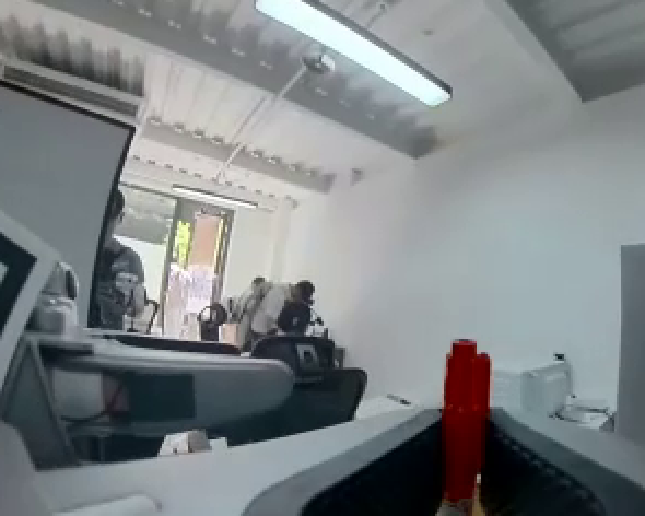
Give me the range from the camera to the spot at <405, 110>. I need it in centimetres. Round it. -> 259 cm
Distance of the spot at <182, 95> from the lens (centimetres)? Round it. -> 309 cm
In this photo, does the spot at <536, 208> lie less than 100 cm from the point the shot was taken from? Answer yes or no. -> no
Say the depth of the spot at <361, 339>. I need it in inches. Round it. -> 131 in
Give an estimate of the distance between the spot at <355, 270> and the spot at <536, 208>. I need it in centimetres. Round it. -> 217 cm
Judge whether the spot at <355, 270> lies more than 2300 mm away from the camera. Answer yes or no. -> yes
